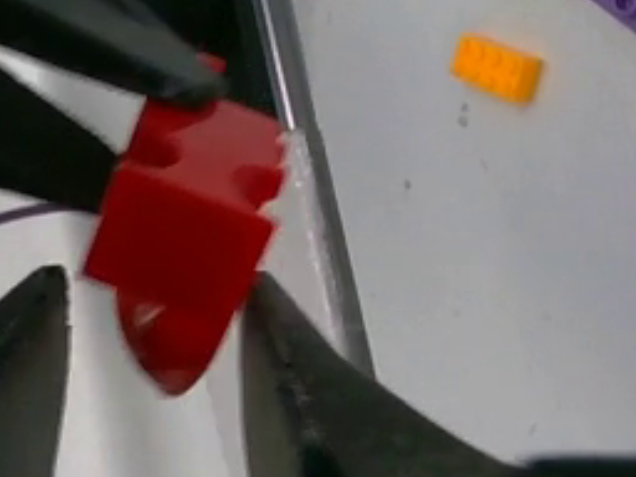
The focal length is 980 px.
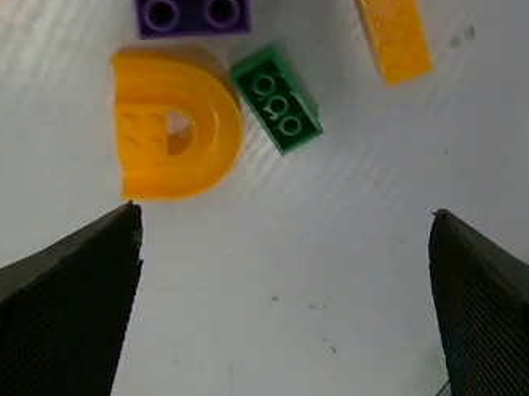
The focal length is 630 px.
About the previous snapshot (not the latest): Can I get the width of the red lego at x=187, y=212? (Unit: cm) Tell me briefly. Close to 2.0cm.
